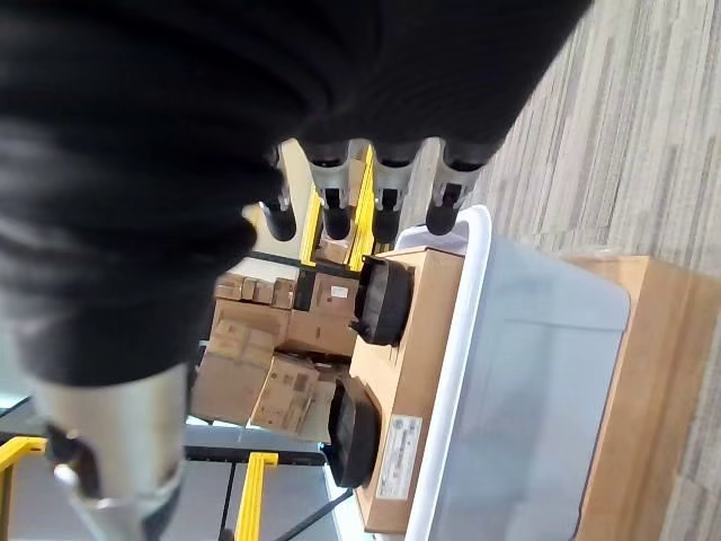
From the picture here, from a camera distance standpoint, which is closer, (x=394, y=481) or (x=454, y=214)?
(x=454, y=214)

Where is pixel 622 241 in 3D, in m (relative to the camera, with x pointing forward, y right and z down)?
(0.668, 0.524, -0.084)

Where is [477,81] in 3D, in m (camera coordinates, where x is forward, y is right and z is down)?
(0.080, 0.030, -0.046)

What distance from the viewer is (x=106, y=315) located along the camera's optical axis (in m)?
0.07

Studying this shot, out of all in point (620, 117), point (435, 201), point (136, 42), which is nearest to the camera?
point (136, 42)

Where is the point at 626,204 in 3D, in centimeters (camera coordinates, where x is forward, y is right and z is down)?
(65.9, 52.6, -15.2)

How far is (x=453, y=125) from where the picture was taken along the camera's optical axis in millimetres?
96

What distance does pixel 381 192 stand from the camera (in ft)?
0.57

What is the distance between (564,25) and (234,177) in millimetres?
79

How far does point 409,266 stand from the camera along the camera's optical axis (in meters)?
0.51

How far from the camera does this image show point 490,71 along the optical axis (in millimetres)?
78

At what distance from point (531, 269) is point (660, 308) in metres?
0.25

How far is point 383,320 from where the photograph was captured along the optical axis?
1.591 feet

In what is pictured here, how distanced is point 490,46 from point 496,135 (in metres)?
0.03

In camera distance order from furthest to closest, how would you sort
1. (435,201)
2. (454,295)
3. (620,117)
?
1. (620,117)
2. (454,295)
3. (435,201)

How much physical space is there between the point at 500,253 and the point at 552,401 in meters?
0.26

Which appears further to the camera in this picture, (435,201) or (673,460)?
(673,460)

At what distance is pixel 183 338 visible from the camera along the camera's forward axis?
81 millimetres

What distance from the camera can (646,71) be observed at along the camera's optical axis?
0.65 metres

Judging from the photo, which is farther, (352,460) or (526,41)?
(352,460)

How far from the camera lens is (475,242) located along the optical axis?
447mm

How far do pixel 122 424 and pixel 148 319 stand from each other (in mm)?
28

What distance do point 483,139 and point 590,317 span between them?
21.52 inches
